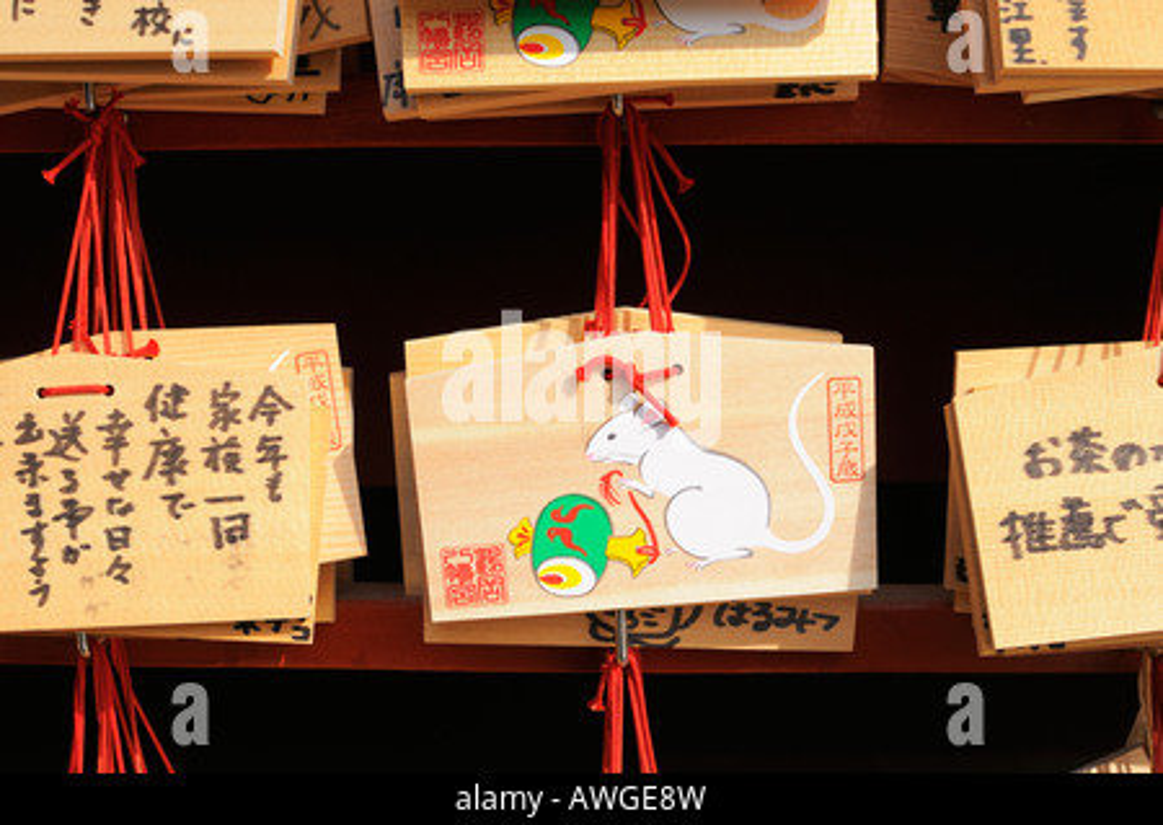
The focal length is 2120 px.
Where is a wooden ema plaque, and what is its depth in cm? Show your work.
Position in the image: (613, 495)
Edges: (417, 495), (872, 459)
Apparent span = √((872 − 417)² + (495 − 459)²) = 456 px
Real span ≈ 13.8 cm
Distance = focal length × real span / apparent span = 2120 × 13.8 / 456 = 64.2 cm
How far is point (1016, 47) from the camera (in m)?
0.618
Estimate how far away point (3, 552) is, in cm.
63.7
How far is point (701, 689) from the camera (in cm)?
87.9
